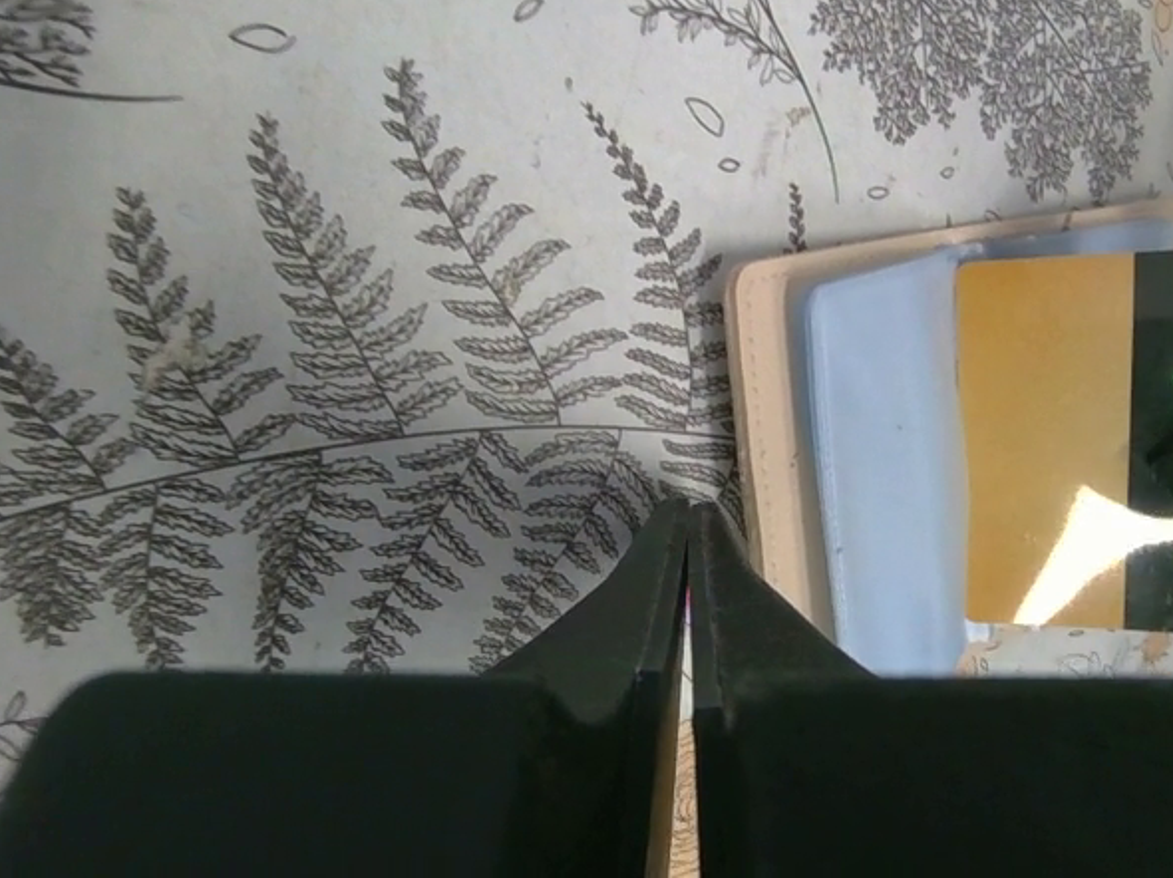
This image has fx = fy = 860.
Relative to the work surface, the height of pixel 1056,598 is 2.2 cm.
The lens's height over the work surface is 12.2 cm.
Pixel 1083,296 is 2.3 cm above the work surface.
